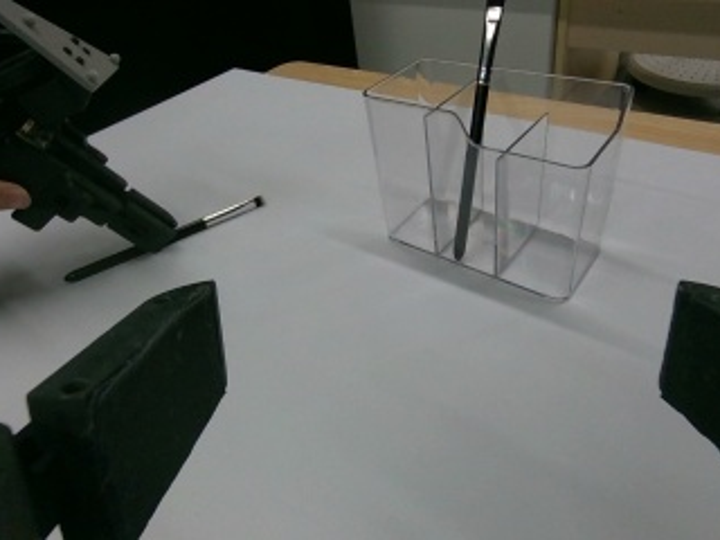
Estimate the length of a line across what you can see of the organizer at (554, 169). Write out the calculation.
True size ≈ 11.3 cm
Opposite edges: (462, 265), (502, 71)
Apparent size = sqrt((502 - 462)^2 + (265 - 71)^2) = 198 px
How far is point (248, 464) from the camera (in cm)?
22.0
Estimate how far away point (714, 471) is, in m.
0.192
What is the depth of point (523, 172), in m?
0.232
